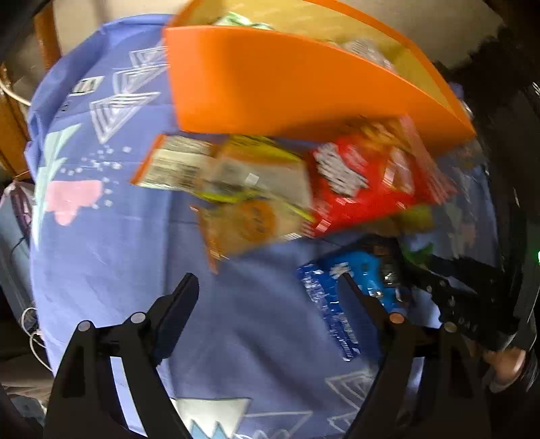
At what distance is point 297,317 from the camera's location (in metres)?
0.17

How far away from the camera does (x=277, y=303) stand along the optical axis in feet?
0.55

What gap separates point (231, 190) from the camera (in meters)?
0.14

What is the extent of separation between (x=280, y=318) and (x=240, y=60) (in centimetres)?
19.8

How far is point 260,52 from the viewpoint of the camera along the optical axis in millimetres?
97

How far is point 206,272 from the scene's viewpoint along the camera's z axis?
0.16 m

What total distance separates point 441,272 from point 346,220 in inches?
5.51

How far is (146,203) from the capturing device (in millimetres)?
161

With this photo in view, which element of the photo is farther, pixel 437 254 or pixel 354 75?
pixel 437 254

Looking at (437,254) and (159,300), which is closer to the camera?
(159,300)

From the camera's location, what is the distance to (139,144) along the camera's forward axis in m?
0.17

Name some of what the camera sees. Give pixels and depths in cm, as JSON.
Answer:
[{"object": "blue tablecloth", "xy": [101, 253], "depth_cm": 14.1}, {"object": "orange box", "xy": [286, 84], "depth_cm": 12.7}]

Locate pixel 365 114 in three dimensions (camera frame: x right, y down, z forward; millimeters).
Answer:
(89, -98, 155)

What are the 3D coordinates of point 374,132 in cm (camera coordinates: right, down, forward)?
(8.9, -7.5, 14.5)

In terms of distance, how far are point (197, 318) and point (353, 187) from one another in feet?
0.53

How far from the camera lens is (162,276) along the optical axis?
152 mm

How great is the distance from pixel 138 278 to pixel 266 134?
17.8 cm

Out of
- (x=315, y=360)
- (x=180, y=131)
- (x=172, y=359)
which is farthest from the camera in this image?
(x=180, y=131)
